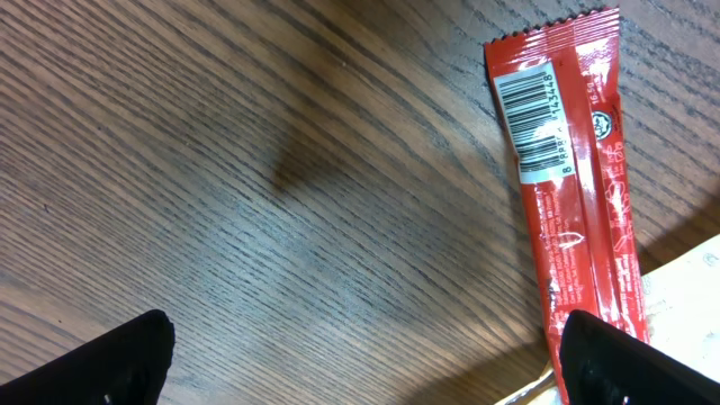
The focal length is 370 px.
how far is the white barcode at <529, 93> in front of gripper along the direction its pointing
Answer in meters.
~0.036 meters
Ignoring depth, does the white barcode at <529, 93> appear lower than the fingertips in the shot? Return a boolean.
False
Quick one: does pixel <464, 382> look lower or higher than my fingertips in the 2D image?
Lower
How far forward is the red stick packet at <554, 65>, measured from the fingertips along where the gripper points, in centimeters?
~3.6 centimeters
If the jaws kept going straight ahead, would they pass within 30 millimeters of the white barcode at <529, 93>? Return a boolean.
False
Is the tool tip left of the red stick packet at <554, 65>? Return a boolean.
True
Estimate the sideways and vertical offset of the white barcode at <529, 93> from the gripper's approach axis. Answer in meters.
0.049 meters to the right, 0.055 meters up
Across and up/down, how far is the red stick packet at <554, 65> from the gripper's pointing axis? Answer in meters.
0.054 meters to the right, 0.062 meters up
